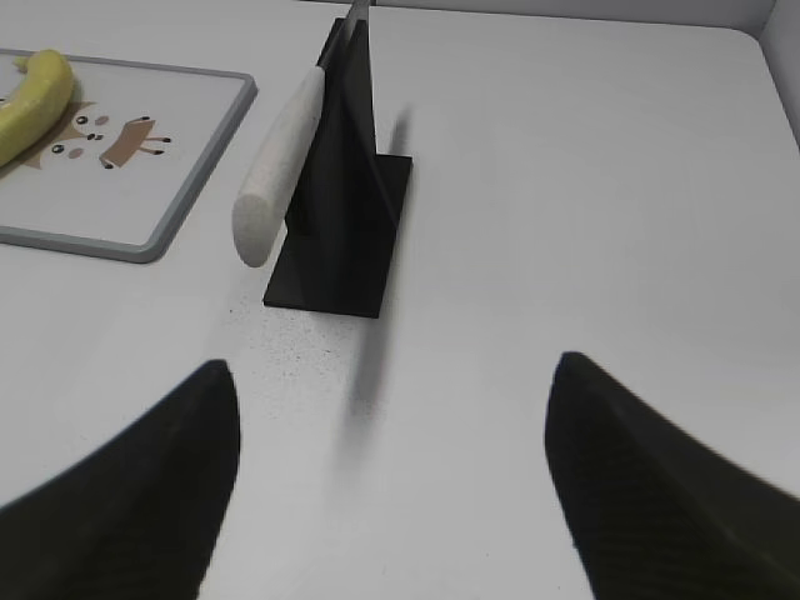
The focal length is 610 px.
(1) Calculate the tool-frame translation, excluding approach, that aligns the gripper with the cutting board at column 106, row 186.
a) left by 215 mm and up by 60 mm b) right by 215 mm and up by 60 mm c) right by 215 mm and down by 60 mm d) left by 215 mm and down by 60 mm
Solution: d)
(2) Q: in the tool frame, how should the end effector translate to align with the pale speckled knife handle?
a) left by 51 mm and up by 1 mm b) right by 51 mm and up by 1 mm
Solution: a)
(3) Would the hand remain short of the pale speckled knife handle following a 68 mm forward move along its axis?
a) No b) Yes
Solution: b)
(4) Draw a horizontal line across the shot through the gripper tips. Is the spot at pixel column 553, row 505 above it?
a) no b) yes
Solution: a)
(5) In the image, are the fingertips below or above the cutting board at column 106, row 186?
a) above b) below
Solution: b)
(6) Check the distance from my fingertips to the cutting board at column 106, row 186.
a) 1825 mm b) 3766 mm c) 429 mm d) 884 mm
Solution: c)
